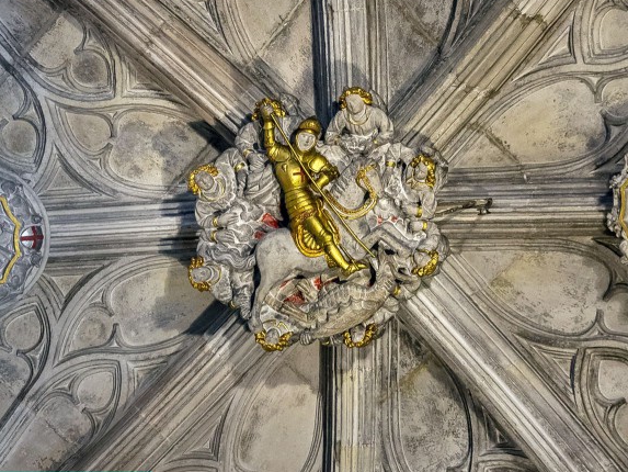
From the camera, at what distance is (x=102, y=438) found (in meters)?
8.25

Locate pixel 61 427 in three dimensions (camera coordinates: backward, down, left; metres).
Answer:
(-8.42, 1.44, 1.90)

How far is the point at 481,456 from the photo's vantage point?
8.10 m

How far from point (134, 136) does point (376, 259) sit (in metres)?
2.38

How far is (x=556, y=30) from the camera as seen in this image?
25.7ft

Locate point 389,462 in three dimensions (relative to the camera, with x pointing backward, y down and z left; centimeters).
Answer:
(-825, 168, -56)

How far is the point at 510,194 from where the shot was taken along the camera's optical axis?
7853 millimetres

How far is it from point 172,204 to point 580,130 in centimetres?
306

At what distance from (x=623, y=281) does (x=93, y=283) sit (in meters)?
3.94

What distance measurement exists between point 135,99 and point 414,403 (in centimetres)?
312

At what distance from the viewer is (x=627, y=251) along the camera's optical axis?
24.3ft

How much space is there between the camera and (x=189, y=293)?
851 cm

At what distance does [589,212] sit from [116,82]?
3.64 metres

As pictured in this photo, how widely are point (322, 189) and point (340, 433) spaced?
1.96 m

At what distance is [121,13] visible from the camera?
8039 millimetres

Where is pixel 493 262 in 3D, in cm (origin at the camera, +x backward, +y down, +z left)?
(-808, 19, -131)

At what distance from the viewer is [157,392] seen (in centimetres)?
821

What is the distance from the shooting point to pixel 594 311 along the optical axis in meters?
7.94
